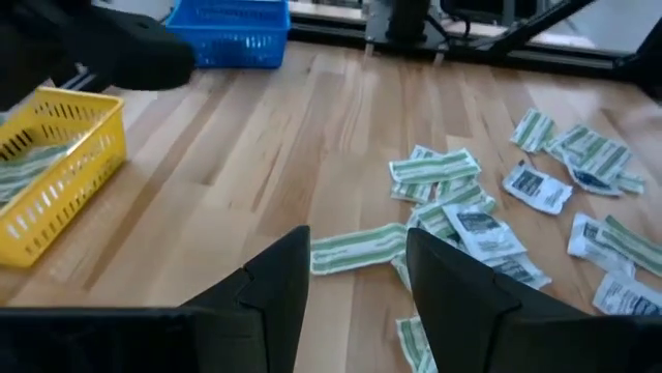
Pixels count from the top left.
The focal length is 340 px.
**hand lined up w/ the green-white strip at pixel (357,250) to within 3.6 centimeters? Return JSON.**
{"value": false}

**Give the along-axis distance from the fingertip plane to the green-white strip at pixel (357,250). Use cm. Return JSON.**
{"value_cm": 14}

